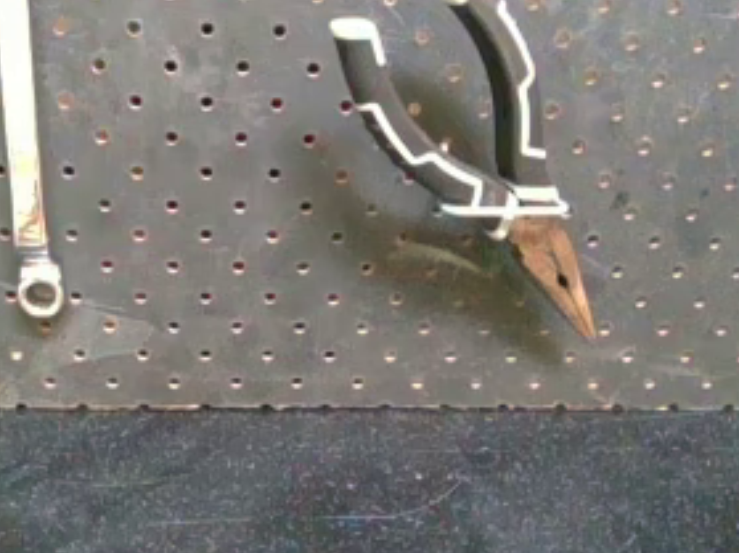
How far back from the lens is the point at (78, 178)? 31.5cm
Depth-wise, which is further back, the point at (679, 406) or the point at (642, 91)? the point at (679, 406)
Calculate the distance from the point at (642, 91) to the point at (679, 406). 14.4cm
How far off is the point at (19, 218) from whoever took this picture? 31.2cm
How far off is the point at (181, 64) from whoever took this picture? 30.7cm
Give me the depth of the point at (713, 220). 36.5cm
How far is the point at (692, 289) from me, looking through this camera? 37.6cm
